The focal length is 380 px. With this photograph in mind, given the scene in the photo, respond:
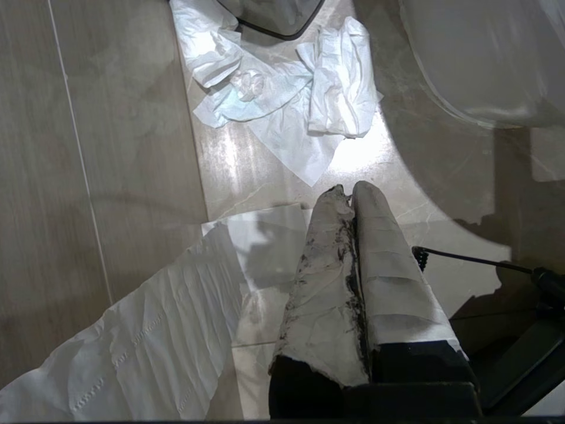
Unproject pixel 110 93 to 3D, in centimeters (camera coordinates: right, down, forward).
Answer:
(-16.5, -11.5, 38.5)

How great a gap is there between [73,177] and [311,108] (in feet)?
1.183

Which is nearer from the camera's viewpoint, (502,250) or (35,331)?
(35,331)

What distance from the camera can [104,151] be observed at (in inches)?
14.47

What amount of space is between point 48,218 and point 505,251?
617mm

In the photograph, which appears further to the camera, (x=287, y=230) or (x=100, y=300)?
(x=287, y=230)

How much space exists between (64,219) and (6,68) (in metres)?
0.108

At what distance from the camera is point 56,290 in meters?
0.289

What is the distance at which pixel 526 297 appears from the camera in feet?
1.966

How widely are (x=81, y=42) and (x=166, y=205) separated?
205 millimetres

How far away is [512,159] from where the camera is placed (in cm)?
57.7

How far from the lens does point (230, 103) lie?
609 millimetres

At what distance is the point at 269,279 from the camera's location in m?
0.648

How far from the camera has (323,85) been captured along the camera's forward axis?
557 mm

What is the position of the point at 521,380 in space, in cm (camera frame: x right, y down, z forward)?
(25.4, 17.9, 38.0)

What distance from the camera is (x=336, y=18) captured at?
58.0 cm

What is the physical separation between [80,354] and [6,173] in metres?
0.156

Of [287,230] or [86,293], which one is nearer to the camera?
[86,293]

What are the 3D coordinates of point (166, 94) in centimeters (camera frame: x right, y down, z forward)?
(-15.3, -15.6, 52.5)

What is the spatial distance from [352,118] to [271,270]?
27.8cm

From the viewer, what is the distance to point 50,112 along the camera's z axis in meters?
0.300
